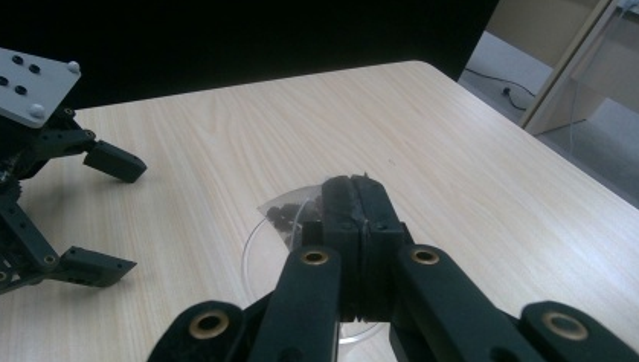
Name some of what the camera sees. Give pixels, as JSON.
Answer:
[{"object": "clear round dish", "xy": [256, 261]}, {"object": "small clear plastic bag", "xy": [290, 211]}]

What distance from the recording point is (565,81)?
133.2 centimetres

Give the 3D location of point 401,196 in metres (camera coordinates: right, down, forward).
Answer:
(0.077, 0.014, 0.310)

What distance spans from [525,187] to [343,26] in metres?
0.68

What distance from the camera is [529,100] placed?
5.793 feet

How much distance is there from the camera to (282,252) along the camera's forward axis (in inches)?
9.99

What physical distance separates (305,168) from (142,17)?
1.739 feet

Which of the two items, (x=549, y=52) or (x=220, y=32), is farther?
(x=549, y=52)

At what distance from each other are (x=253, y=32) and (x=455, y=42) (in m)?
0.75

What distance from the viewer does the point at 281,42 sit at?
79.6cm

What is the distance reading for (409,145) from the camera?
1.199ft

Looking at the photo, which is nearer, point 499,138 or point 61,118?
point 61,118

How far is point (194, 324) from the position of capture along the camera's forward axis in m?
0.06

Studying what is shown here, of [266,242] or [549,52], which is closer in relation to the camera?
[266,242]

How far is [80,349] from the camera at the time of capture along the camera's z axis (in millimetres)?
193

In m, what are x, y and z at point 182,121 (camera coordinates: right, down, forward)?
(-0.146, -0.063, 0.351)

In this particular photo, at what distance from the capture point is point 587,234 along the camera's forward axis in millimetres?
304

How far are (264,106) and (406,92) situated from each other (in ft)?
0.64
